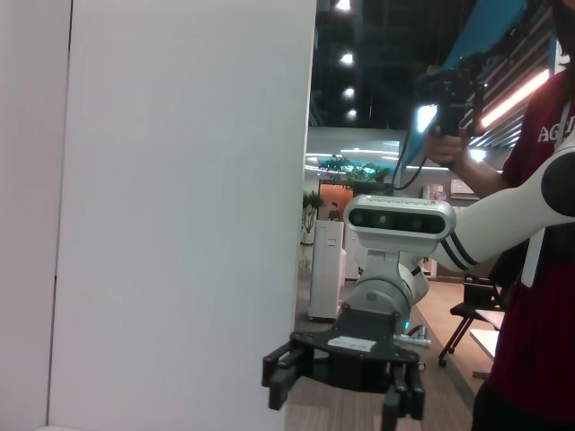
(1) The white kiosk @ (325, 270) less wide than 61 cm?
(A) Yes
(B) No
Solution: (A)
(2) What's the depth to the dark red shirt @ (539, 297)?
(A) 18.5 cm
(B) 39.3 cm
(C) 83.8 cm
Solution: (C)
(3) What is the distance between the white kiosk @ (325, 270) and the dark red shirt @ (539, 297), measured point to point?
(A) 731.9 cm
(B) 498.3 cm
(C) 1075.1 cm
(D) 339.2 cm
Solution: (D)
